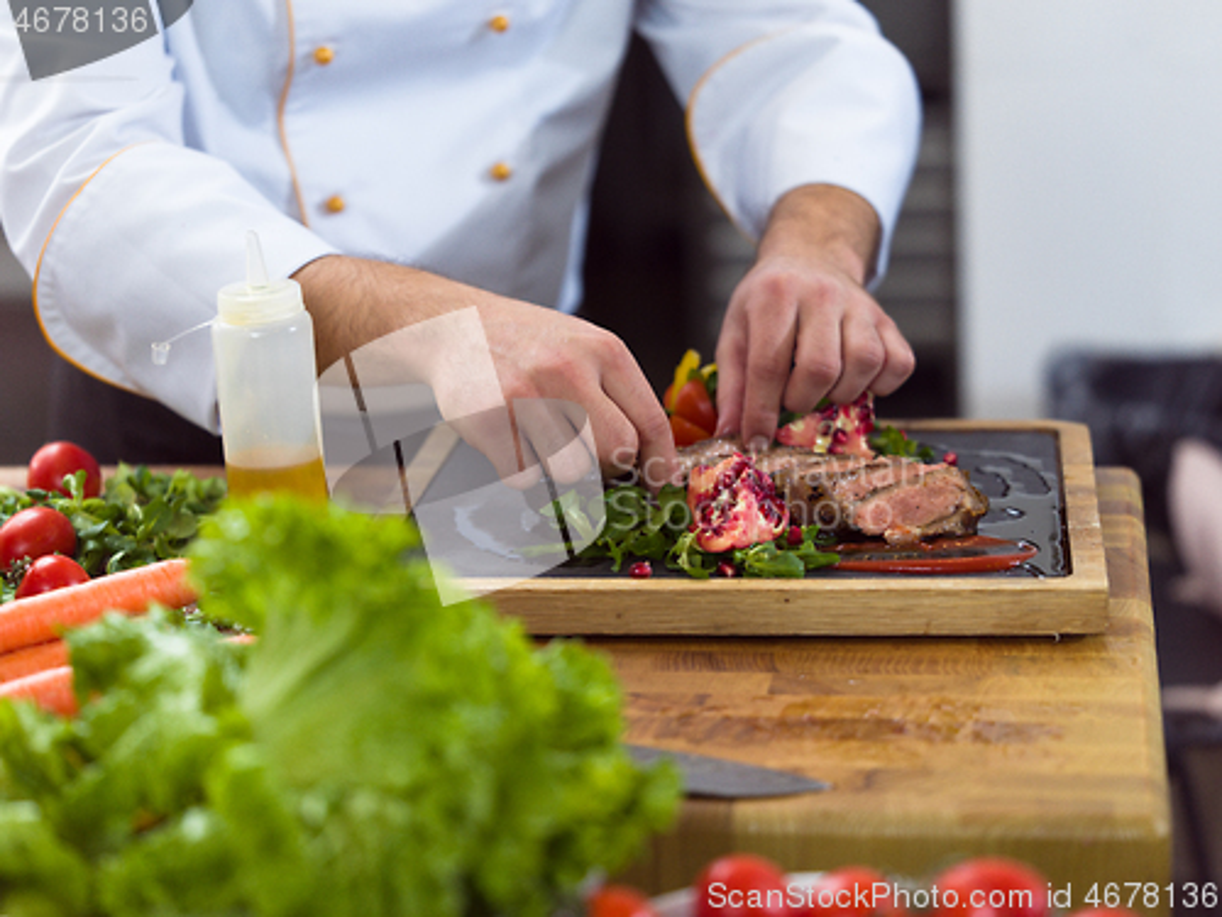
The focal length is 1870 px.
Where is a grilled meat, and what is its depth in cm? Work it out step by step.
Pixel: (863, 492)
Endpoints: (680, 456), (983, 514)
Apparent size = √((983 - 680)² + (514 - 456)²) = 309 px
Real size ≈ 18.4 cm
Distance from the camera = focal length × real size / apparent size = 1870 × 18.4 / 309 = 111.4 cm
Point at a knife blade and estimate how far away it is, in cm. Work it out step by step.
Pixel: (727, 776)
Endpoints: (629, 754), (829, 788)
Apparent size = √((829 - 629)² + (788 - 754)²) = 203 px
Real size ≈ 9.2 cm
Distance from the camera = focal length × real size / apparent size = 1870 × 9.2 / 203 = 84.7 cm
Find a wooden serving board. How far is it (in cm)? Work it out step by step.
Pixel: (844, 592)
Endpoints: (487, 597), (1103, 558)
Apparent size = √((1103 - 487)² + (597 - 558)²) = 617 px
Real size ≈ 33.2 cm
Distance from the camera = focal length × real size / apparent size = 1870 × 33.2 / 617 = 100.6 cm
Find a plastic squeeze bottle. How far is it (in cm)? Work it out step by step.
Pixel: (267, 385)
Endpoints: (250, 233), (279, 490)
Apparent size = √((279 - 250)² + (490 - 233)²) = 259 px
Real size ≈ 13.8 cm
Distance from the camera = focal length × real size / apparent size = 1870 × 13.8 / 259 = 99.6 cm
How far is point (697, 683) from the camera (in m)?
0.961
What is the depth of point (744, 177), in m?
1.422
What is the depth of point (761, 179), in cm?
138.7
